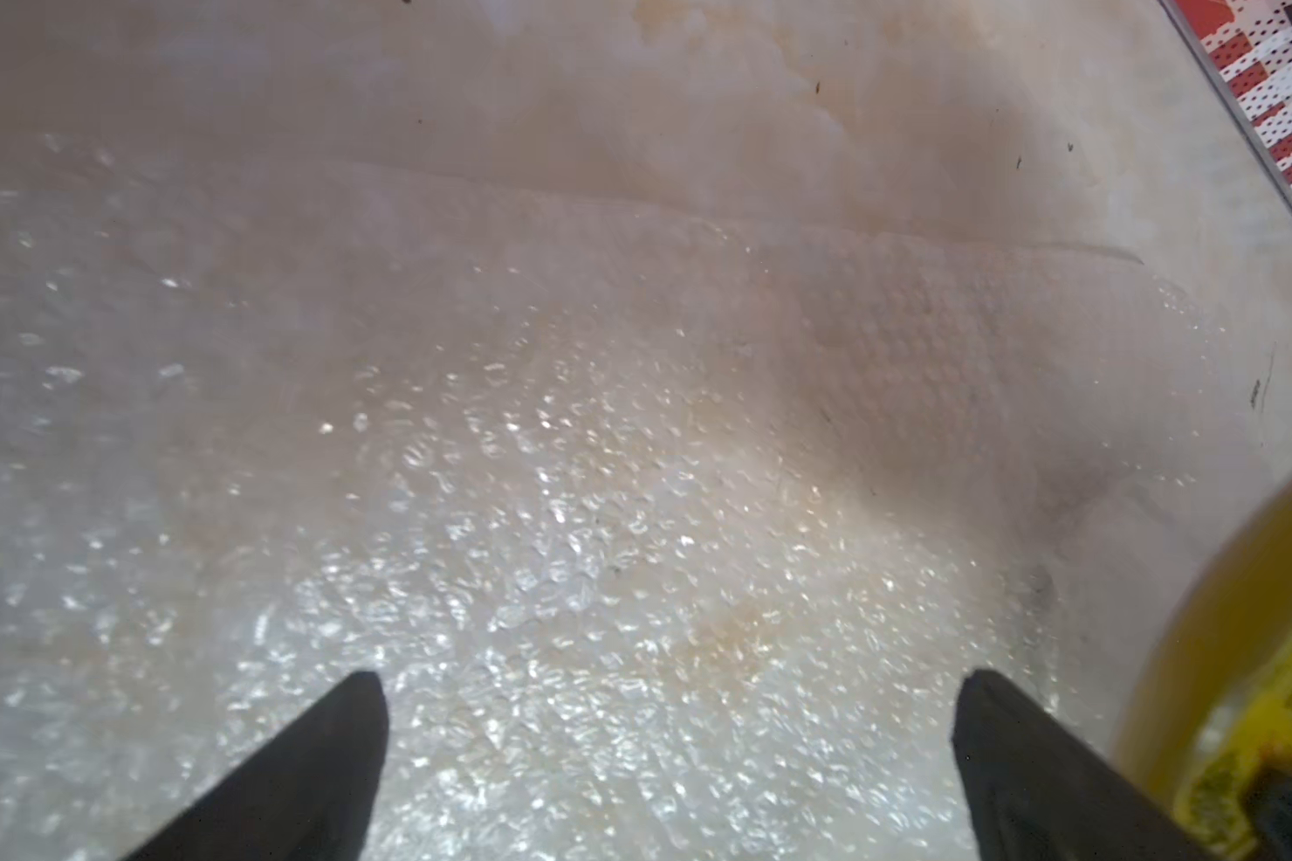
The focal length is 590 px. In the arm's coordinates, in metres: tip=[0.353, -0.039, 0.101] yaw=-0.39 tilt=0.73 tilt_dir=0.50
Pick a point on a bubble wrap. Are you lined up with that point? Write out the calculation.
Bubble wrap: pixel (656, 478)
Going straight down, the gripper lands at: (519, 576)
Error right in the image ≈ 0.045 m
Error up in the image ≈ 0.025 m
Image right, in the arm's axes = (cos(yaw), sin(yaw)) = (cos(-0.39), sin(-0.39)) = (0.925, -0.380)
Image up, in the arm's axes = (-sin(yaw), cos(yaw)) = (0.380, 0.925)
Move = error right · image right + error up · image up = 0.045 · (0.925, -0.380) + 0.025 · (0.380, 0.925) = (0.051, 0.006) m
Goal = tip + move = (0.353, -0.039) + (0.051, 0.006) = (0.404, -0.033) m
Length of the move = √(0.051² + 0.006²) = 0.051 m
Lined up (within 0.02 m)? 0.051 ≥ 0.02, so no
